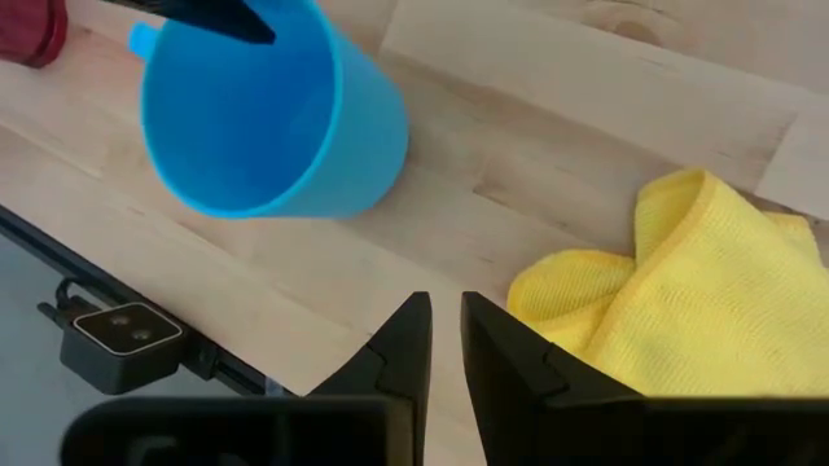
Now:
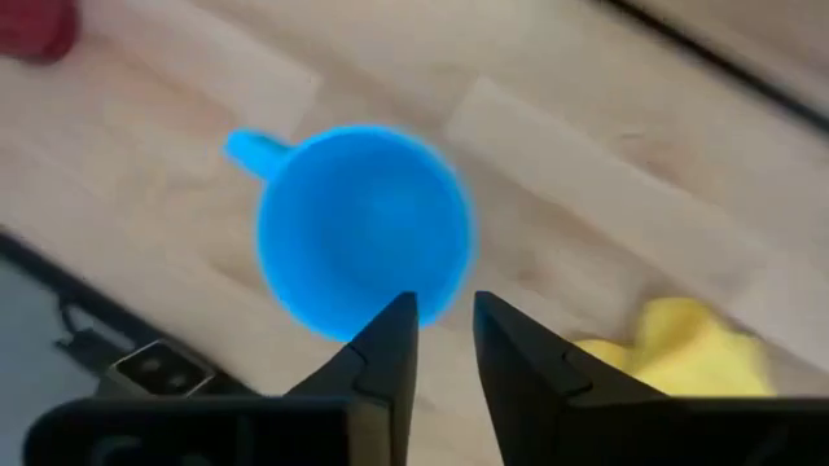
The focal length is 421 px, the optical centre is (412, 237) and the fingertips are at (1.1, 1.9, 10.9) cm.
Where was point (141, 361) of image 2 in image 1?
[108, 318]
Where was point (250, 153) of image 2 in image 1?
[144, 49]
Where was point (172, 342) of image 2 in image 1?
[152, 305]
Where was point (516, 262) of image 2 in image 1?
[473, 170]
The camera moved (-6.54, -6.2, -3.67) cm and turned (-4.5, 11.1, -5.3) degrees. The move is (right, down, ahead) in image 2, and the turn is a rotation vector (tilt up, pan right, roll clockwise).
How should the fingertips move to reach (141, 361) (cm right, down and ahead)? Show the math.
Match in image 1: (108, 318)
Lens distortion: small
Without the rotation = (108, 318) rotated by (4.5, -11.1, 5.3) degrees = (-40, 259)
Parallax in x = -40 - 141 = -181 px
Pixels from centre = -40 - 412 = -452 px
Depth = (focal length * move right - pixels from centre * move ahead) / parallax = (421 * (-6.54) - (-452) * (-3.67)) / (-181) = (-2753.34 - 1658.84) / (-181) = -4412.18 / (-181) = 24.4 cm
Right of the camera ≈ -15.9 cm
Down from the camera ≈ 7.3 cm
From the fingertips = (right, down, depth) - fingertips = (-15.9, 7.3, 24.4) - (1.1, 1.9, 10.9) = (-17.0, 5.4, 13.5) cm
Between the fingers? no
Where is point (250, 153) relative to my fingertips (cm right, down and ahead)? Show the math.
Match in image 1: (144, 49)
Lens distortion: small
Without the rotation = (144, 49) rotated by (4.5, -11.1, 5.3) degrees = (20, -62)
Parallax in x = 20 - 250 = -230 px
Pixels from centre = 20 - 412 = -392 px
Depth = (focal length * move right - pixels from centre * move ahead) / parallax = (421 * (-6.54) - (-392) * (-3.67)) / (-230) = (-2753.34 - 1438.64) / (-230) = -4191.98 / (-230) = 18.2 cm
Right of the camera = (x - centre x) * depth / focal length = (250 - 412) * 18.2 / 421 = -7.0 cm
Down from the camera = (y - centre y) * depth / focal length = (153 - 237) * 18.2 / 421 = -3.6 cm
From the fingertips = (right, down, depth) - fingertips = (-7.0, -3.6, 18.2) - (1.1, 1.9, 10.9) = (-8.1, -5.5, 7.3) cm
Between the fingers? no
